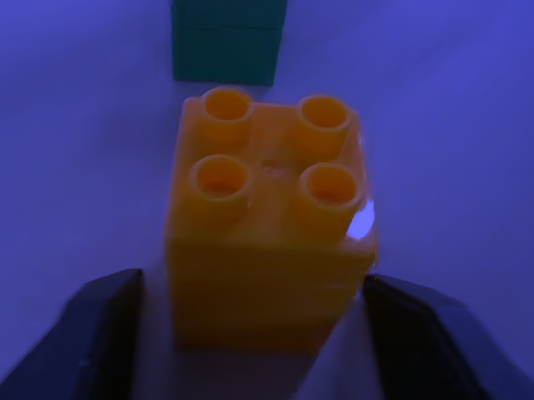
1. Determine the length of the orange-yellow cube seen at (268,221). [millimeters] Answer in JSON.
{"estimate_mm": 47}
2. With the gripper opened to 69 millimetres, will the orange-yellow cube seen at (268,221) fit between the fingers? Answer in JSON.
{"estimate": true}
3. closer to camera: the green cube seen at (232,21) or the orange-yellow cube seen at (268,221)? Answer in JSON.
{"estimate": "orange-yellow cube"}
